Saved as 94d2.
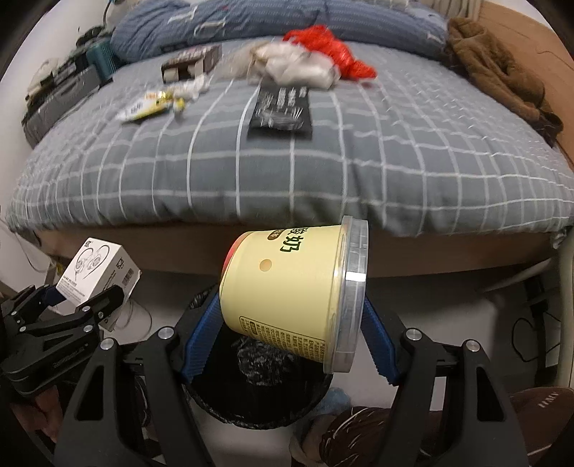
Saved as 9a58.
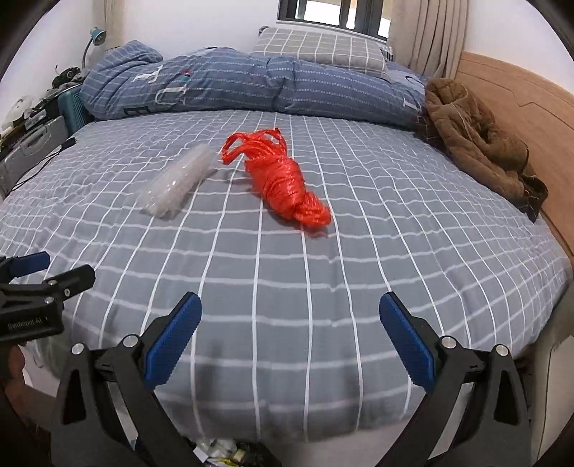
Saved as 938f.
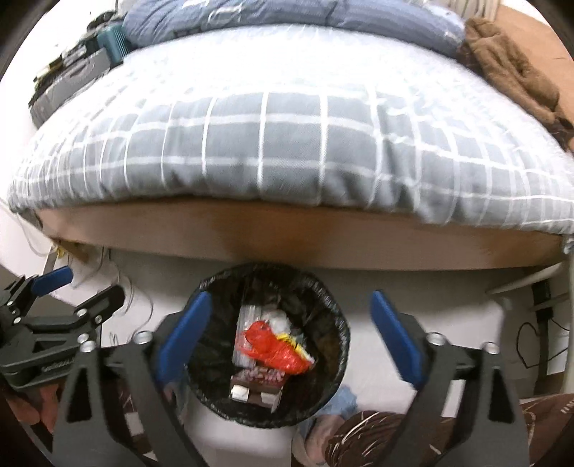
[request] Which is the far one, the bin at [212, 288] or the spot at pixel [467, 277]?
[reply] the spot at pixel [467, 277]
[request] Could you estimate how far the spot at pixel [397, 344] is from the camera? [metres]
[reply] 0.080 m
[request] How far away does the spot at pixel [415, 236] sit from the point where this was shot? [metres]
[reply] 0.263 m
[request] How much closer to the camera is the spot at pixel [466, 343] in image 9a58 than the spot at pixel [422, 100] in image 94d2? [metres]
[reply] 0.109 m
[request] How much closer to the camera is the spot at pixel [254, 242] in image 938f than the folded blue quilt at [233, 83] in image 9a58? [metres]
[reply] 0.312 m
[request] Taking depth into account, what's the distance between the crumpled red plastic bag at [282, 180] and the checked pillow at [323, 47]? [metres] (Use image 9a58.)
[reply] 0.899 m
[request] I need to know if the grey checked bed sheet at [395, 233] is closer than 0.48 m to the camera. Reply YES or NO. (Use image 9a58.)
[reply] YES
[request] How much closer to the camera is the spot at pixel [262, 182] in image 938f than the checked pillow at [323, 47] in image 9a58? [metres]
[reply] 0.531 m
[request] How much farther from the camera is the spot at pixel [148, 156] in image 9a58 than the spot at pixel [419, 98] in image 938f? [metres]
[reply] 0.197 m
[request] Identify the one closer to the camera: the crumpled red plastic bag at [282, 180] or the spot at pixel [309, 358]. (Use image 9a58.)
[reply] the spot at pixel [309, 358]
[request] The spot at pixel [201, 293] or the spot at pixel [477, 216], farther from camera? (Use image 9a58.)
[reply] the spot at pixel [477, 216]
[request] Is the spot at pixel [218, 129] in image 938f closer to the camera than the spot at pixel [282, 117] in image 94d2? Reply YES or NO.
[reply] YES
